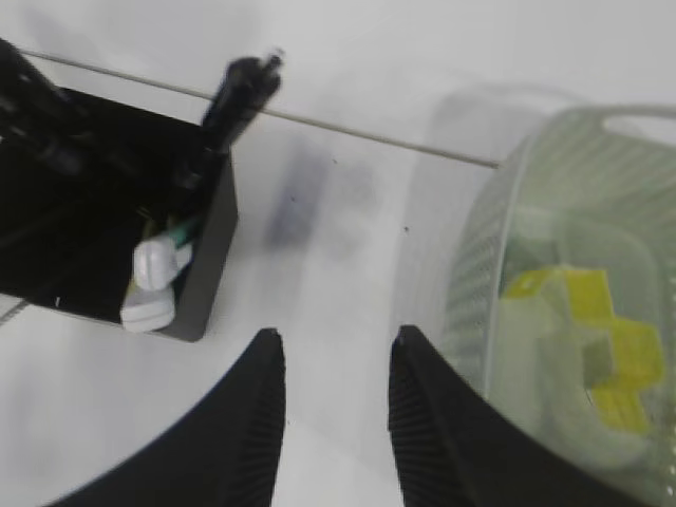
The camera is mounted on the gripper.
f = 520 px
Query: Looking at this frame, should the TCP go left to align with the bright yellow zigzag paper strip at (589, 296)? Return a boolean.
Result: false
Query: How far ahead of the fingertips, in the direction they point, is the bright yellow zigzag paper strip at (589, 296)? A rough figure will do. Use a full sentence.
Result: Measured along the approach axis, the fingertips are short of the bright yellow zigzag paper strip at (589, 296) by 5 in.
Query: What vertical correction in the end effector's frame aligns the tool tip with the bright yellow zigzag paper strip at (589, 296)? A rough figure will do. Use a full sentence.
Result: For the arm to point straight at the bright yellow zigzag paper strip at (589, 296), its up/down shift in the tool frame is 3 in down.
